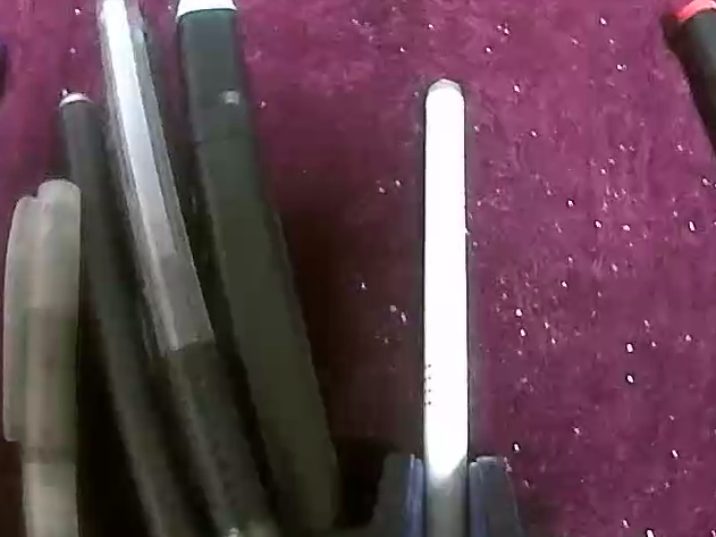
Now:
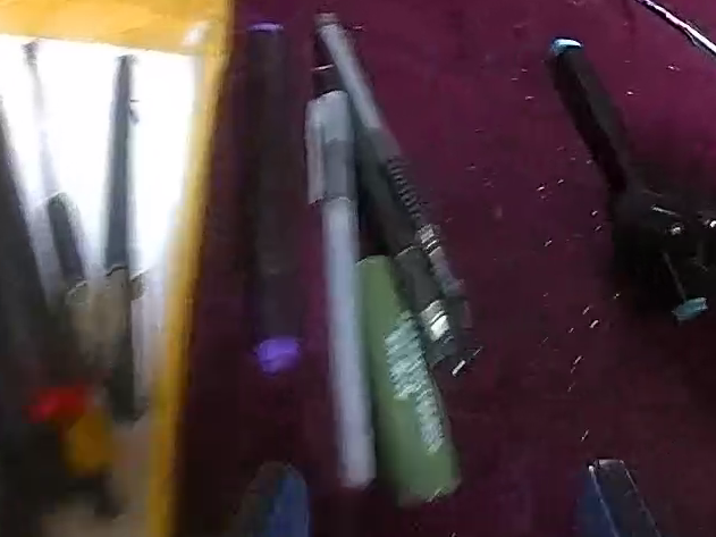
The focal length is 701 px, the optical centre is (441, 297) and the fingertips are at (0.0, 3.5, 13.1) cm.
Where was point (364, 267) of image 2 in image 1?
out of view
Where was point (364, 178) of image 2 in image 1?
[109, 393]
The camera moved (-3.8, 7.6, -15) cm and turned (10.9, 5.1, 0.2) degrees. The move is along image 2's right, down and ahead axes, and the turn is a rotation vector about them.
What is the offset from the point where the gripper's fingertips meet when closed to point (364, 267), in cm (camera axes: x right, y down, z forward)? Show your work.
In image 1: out of view, so can't triangulate
Estimated depth: about 22.8 cm
Right of the camera = (x - centre x) * depth / focal length = (364 - 441) * 22.8 / 701 = -2.5 cm
Down from the camera = (y - centre y) * depth / focal length = (267 - 297) * 22.8 / 701 = -1.0 cm
From the fingertips = (right, down, depth) - fingertips = (-2.5, -1.0, 22.8) - (0.0, 3.5, 13.1) = (-2.5, -4.5, 9.7) cm
Would closing now pinch that exact spot? no
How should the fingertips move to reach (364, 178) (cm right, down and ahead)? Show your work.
In image 1: (109, 393)
Lens distortion: large, but it mostly cancels out here
With the camera's turn undone = (109, 393) rotated by (-10.9, -5.1, -0.2) degrees = (11, 544)
Shift in y = 544 - 178 = 366 px
Pixels from centre = 544 - 297 = 247 px
Depth = (focal length * move down - pixels from centre * move ahead) / shift = (701 * 7.6 - 247 * (-15)) / 366 = (5327.6 - (-3705)) / 366 = 9032.6 / 366 = 24.7 cm
Right of the camera = (x - centre x) * depth / focal length = (364 - 441) * 24.7 / 701 = -2.7 cm
Down from the camera = (y - centre y) * depth / focal length = (178 - 297) * 24.7 / 701 = -4.2 cm
From the fingertips = (right, down, depth) - fingertips = (-2.7, -4.2, 24.7) - (0.0, 3.5, 13.1) = (-2.7, -7.7, 11.6) cm
Would closing now pinch that exact spot? no
